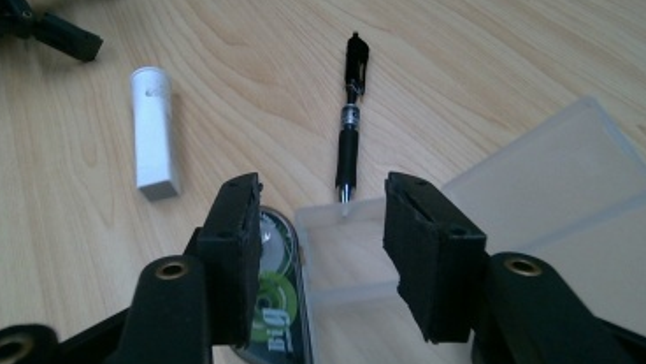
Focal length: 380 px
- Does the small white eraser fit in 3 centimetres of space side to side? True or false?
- True
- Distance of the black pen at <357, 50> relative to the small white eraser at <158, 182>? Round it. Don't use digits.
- Sixteen centimetres
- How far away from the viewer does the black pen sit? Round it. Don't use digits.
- Twenty-seven centimetres
